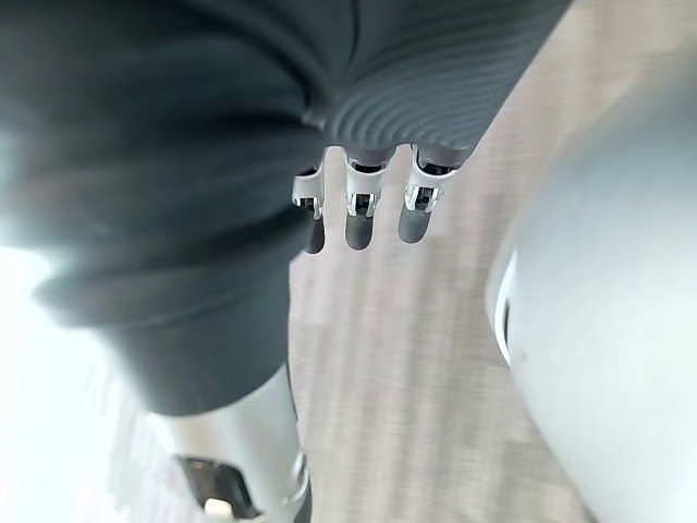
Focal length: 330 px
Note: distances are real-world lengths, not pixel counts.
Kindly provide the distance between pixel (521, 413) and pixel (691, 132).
0.518m
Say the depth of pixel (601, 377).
0.104m
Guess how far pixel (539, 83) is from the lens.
0.546m
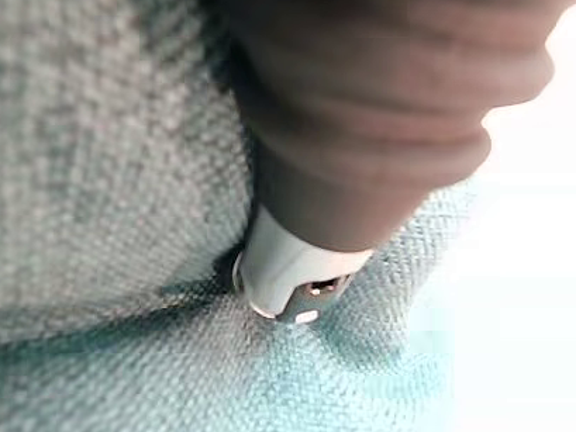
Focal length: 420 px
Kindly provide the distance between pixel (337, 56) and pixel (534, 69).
0.028m
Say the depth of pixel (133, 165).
0.065m
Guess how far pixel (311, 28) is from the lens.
0.061m
